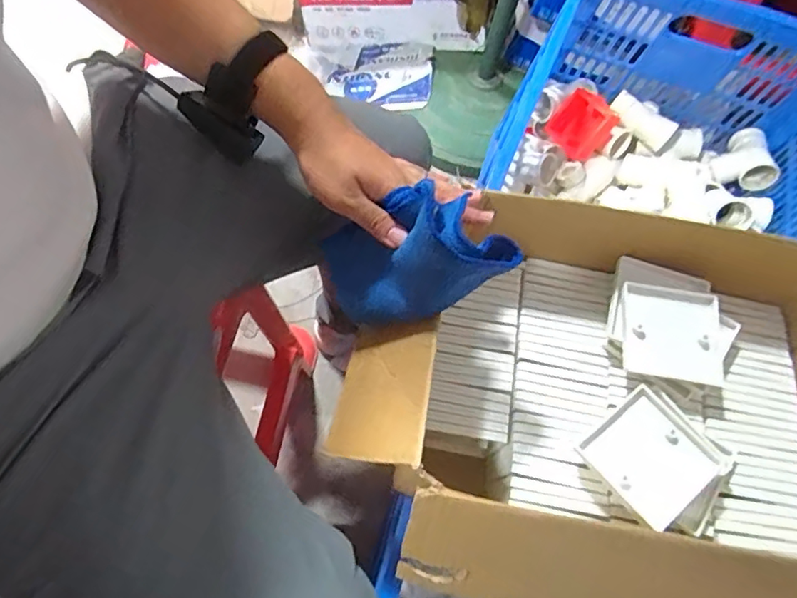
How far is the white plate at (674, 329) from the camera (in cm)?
50.6
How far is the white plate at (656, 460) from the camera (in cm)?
45.8
